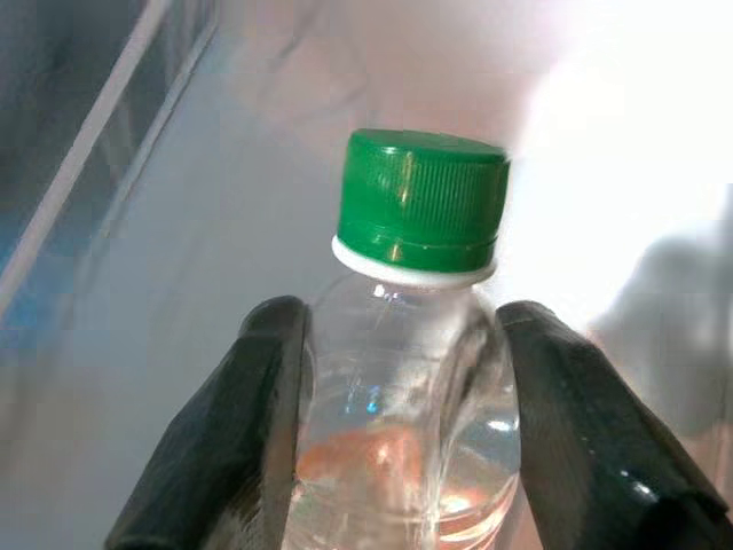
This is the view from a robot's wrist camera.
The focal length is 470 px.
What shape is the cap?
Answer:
A short cylinder
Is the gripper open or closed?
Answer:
It is partly open, with its fingers on either side of the bottle.
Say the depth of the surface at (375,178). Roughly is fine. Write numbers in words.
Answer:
Seven centimetres.
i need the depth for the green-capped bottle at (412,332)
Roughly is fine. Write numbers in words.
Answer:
Eight centimetres.
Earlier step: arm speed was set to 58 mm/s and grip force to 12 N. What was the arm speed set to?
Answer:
58 mm/s
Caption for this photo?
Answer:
Gripper around a green-capped clear bottle
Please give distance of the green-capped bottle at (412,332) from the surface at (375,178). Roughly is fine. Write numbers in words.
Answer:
Three centimetres.
